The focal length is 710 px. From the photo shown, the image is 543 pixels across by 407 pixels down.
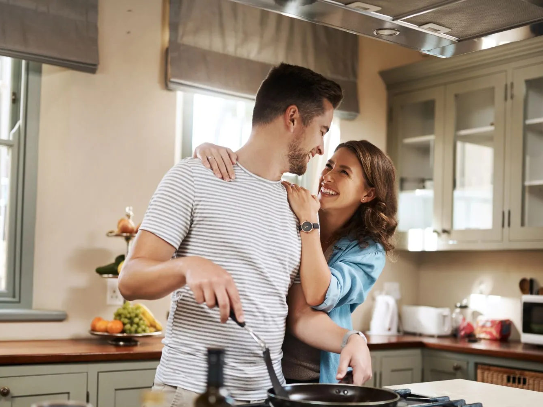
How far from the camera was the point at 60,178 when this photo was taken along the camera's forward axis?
10.8 ft

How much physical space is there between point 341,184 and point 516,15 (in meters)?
0.72

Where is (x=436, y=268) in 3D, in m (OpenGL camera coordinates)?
(1.05, -0.42, -4.53)

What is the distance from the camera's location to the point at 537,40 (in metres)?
3.64

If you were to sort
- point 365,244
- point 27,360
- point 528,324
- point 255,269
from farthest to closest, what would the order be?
point 528,324
point 27,360
point 365,244
point 255,269

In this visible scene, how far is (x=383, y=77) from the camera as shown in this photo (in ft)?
14.8

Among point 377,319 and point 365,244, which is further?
point 377,319

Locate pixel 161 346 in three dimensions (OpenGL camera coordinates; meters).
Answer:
(-0.47, -0.61, -3.04)

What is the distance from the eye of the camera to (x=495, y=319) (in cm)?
404

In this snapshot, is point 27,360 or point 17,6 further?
point 17,6

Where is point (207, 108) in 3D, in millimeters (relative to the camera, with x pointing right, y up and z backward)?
(-348, 519, -3912)

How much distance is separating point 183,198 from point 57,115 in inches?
78.5

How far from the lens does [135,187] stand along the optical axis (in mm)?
3502

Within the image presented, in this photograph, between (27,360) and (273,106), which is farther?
(27,360)

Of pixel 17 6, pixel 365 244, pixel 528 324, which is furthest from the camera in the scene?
pixel 528 324

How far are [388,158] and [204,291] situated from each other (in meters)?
1.09

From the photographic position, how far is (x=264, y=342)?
134cm

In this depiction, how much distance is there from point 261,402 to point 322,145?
66 centimetres

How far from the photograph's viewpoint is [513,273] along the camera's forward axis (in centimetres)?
407

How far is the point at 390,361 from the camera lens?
3.61 meters

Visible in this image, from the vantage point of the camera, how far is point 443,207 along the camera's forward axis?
4.08 m

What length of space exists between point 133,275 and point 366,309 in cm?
311

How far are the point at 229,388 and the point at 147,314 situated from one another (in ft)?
5.57
